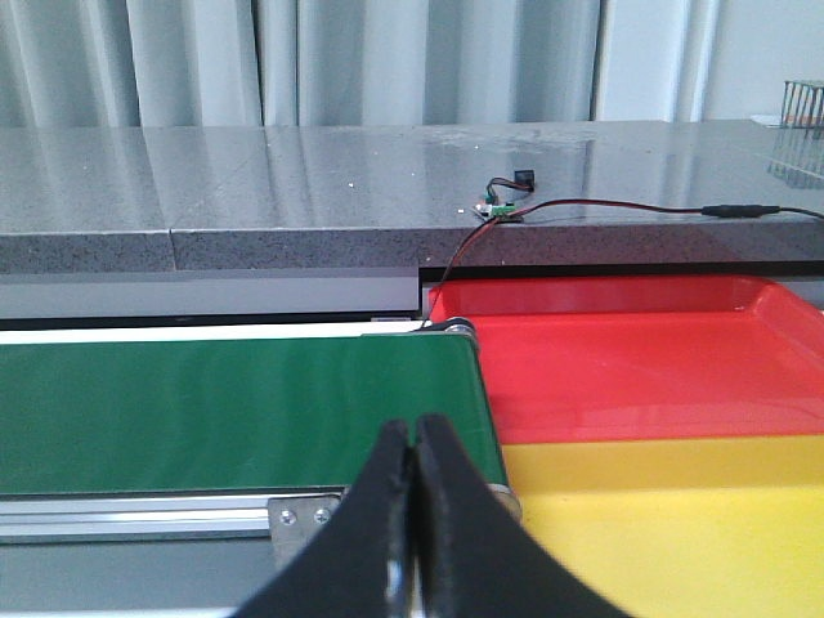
In the picture from the camera on the wrist, what's the up/down difference between the yellow tray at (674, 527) and the gripper's direction line?
[A] up: 17.7 cm
[B] down: 17.7 cm
-> B
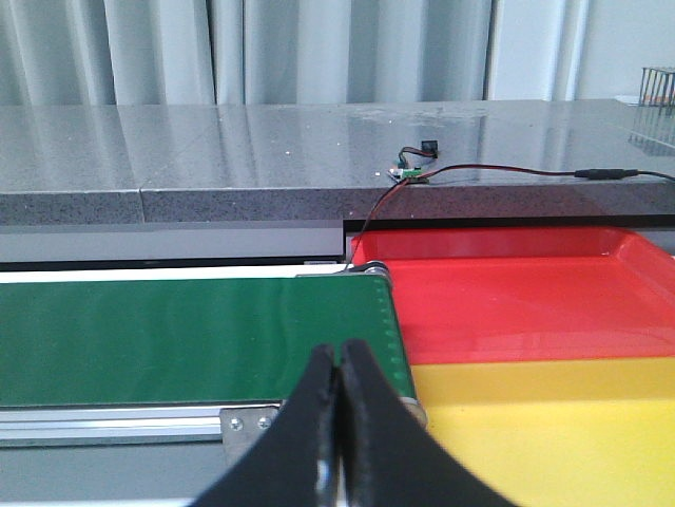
In the picture from the camera on the wrist, what's the up/down difference between the yellow tray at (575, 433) and the gripper's direction line?
[A] down: 17.8 cm
[B] up: 17.8 cm
-> A
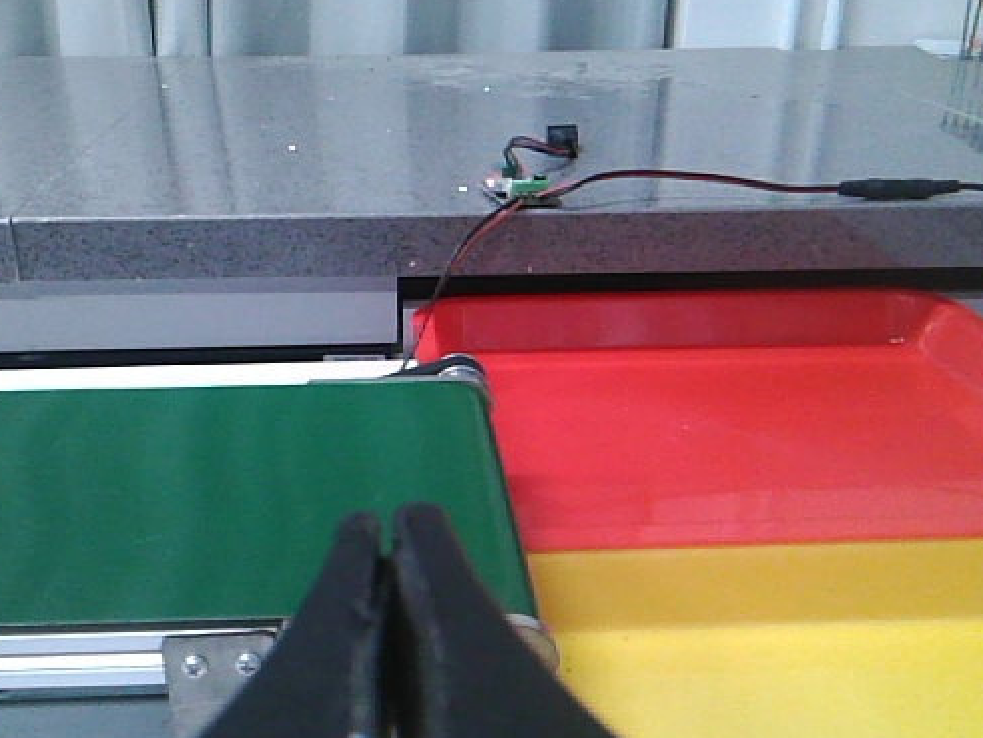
In the picture from the camera on the wrist, what's the up/down difference between the yellow tray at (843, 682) and the gripper's direction line?
[A] down: 17.8 cm
[B] up: 17.8 cm
-> A
